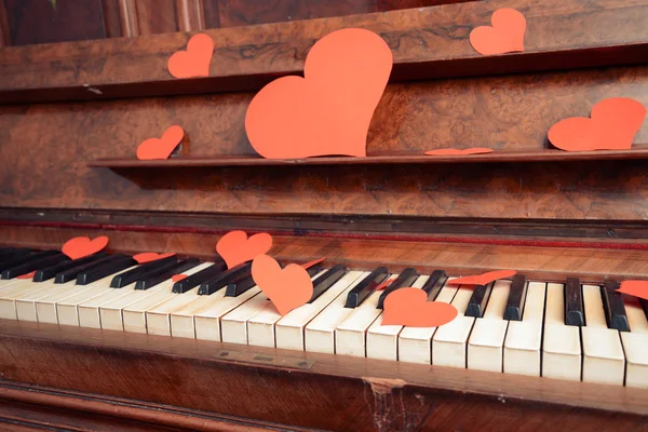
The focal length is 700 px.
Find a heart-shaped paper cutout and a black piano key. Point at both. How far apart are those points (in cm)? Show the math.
Heart-shaped paper cutout: at (323, 99), depth ≈ 70.3 cm
Black piano key: at (65, 267), depth ≈ 75.3 cm
Offset in the image plane ≈ 32.5 cm
Depth offset = 75.3 - 70.3 = 5.0 cm
Total distance = √(offset in the image plane² + depth offset²) = √(32.5² + 5.0²) = 32.9 cm
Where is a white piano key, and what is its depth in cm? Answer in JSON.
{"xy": [135, 296], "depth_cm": 66.2}
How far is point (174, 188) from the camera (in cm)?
79.9
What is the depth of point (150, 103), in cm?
80.9
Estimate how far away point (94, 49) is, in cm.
80.4
